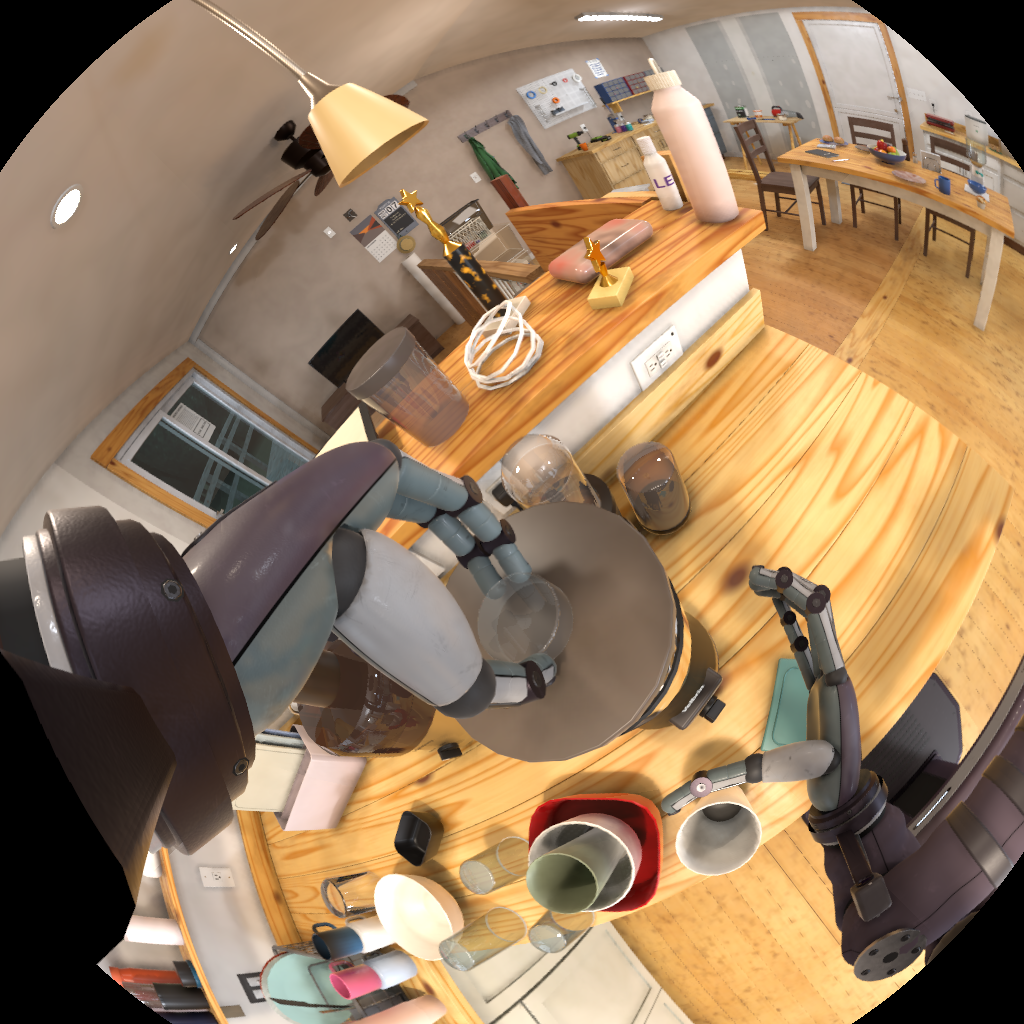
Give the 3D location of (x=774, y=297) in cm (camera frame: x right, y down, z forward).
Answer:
(165.3, -135.1, 164.3)

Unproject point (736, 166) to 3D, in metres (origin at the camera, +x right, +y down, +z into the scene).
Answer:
(2.881, -4.434, 2.612)

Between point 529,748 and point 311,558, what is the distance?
0.15 meters

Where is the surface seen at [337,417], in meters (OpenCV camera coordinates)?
(-1.774, -0.961, 3.401)

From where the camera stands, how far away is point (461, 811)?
0.51 m

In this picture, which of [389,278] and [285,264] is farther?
[389,278]

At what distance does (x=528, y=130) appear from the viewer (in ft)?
8.18

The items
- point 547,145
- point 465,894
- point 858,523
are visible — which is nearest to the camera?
point 858,523

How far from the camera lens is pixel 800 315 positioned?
1.50 m

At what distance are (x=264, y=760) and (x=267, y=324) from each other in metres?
3.80

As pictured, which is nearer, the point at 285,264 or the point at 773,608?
the point at 773,608

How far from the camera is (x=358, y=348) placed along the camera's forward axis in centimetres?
322.5

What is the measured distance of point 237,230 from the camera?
1.70 meters

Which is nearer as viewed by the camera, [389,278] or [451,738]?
[451,738]

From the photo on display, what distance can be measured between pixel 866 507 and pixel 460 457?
0.62 metres

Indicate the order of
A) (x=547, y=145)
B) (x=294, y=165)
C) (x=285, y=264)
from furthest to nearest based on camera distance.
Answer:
(x=547, y=145) > (x=285, y=264) > (x=294, y=165)

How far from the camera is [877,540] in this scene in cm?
35.6

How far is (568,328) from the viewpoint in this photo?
49.9 centimetres

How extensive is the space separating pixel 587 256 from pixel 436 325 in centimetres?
379.1

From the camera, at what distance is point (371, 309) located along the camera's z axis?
3236 mm

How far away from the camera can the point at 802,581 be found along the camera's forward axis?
8.64 inches

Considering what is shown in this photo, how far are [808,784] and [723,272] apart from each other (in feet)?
2.46

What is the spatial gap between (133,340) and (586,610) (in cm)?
262.5
